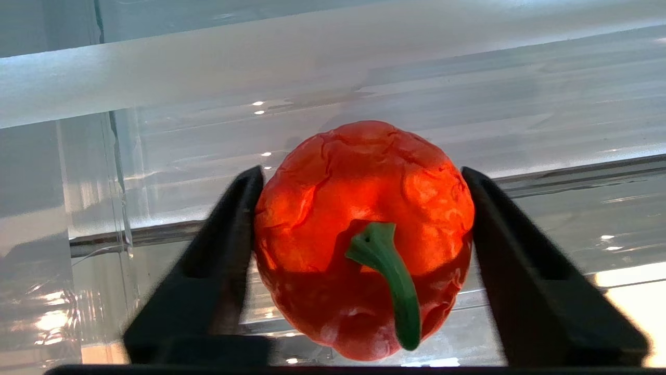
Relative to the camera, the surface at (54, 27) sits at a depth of 7.5 inches.
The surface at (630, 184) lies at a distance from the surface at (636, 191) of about 0.2 inches.
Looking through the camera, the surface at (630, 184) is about 8.6 inches away.
